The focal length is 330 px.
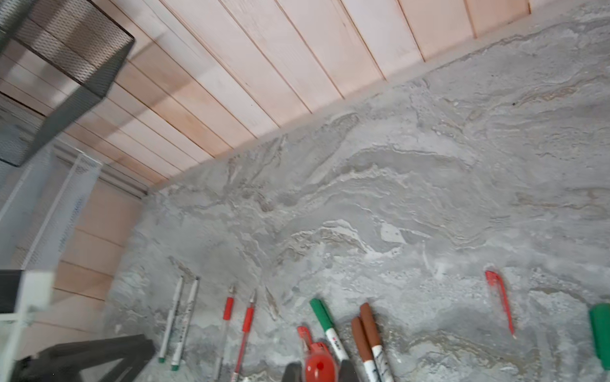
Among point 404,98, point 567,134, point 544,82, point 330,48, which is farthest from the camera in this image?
point 330,48

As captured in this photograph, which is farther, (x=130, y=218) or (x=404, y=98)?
(x=130, y=218)

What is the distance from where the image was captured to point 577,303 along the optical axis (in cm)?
24.9

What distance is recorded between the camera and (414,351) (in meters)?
0.307

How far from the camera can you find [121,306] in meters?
0.687

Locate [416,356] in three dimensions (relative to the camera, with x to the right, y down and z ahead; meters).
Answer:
(0.105, 0.147, 0.304)

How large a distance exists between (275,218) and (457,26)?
0.364 meters

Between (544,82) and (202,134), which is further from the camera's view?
(202,134)

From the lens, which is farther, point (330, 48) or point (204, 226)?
point (204, 226)

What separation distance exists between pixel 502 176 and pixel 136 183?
851 millimetres

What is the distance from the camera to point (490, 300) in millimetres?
286

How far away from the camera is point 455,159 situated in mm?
367

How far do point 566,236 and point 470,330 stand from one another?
0.370ft

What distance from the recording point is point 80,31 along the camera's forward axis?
52.2cm

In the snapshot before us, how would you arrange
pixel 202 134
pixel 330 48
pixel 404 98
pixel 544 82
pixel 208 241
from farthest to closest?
pixel 202 134
pixel 208 241
pixel 330 48
pixel 404 98
pixel 544 82

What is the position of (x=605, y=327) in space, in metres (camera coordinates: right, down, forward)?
(0.217, 0.092, 0.227)

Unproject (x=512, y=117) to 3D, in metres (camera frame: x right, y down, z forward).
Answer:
(0.225, -0.074, 0.345)

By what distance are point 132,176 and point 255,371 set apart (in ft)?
2.148

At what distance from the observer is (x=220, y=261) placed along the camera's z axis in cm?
55.0

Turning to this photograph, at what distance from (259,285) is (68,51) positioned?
47.9cm

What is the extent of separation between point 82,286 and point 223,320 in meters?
0.490

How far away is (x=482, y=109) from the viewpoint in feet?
1.218

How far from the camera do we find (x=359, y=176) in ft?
1.451
